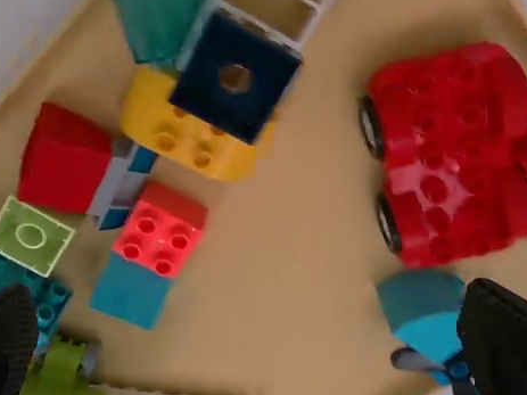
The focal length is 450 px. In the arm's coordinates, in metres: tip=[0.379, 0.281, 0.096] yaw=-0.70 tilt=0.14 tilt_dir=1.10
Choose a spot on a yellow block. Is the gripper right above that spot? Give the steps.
Yellow block: at (161, 126)
Going straight down, the gripper lands at: (256, 150)
Offset right in the picture ≈ -0.039 m
Offset up in the picture ≈ 0.012 m
Picture right, in the arm's axes = (cos(yaw), sin(yaw)) = (cos(-0.70), sin(-0.70)) = (0.765, -0.644)
Picture up, in the arm's axes = (-sin(yaw), cos(yaw)) = (0.644, 0.765)
Move = offset right × picture right + offset up × picture up = -0.039 × (0.765, -0.644) + 0.012 × (0.644, 0.765) = (-0.022, 0.034) m
Target = tip + move = (0.379, 0.281) + (-0.022, 0.034) = (0.357, 0.315) m
Distance to move = √((-0.022)² + 0.034²) = 0.040 m
Lined up (within 0.02 m)? 0.040 ≥ 0.02, so no
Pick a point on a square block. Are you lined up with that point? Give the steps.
Square block: at (236, 75)
Going straight down, the gripper lands at: (256, 150)
Offset right in the picture ≈ -0.006 m
Offset up in the picture ≈ 0.038 m
Picture right, in the arm's axes = (cos(yaw), sin(yaw)) = (cos(-0.70), sin(-0.70)) = (0.765, -0.644)
Picture up, in the arm's axes = (-sin(yaw), cos(yaw)) = (0.644, 0.765)
Move = offset right × picture right + offset up × picture up = -0.006 × (0.765, -0.644) + 0.038 × (0.644, 0.765) = (0.020, 0.033) m
Target = tip + move = (0.379, 0.281) + (0.020, 0.033) = (0.399, 0.314) m
Distance to move = √(0.020² + 0.033²) = 0.039 m
Lined up (within 0.02 m)? 0.039 ≥ 0.02, so no
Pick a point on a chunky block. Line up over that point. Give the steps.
Chunky block: at (24, 235)
Going straight down, the gripper lands at: (256, 150)
Offset right in the picture ≈ -0.106 m
Offset up in the picture ≈ -0.040 m
Picture right, in the arm's axes = (cos(yaw), sin(yaw)) = (cos(-0.70), sin(-0.70)) = (0.765, -0.644)
Picture up, in the arm's axes = (-sin(yaw), cos(yaw)) = (0.644, 0.765)
Move = offset right × picture right + offset up × picture up = -0.106 × (0.765, -0.644) + (-0.040) × (0.644, 0.765) = (-0.107, 0.038) m
Target = tip + move = (0.379, 0.281) + (-0.107, 0.038) = (0.272, 0.319) m
Distance to move = √((-0.107)² + 0.038²) = 0.114 m
Lined up to begin with (within 0.02 m)? 0.114 ≥ 0.02, so no
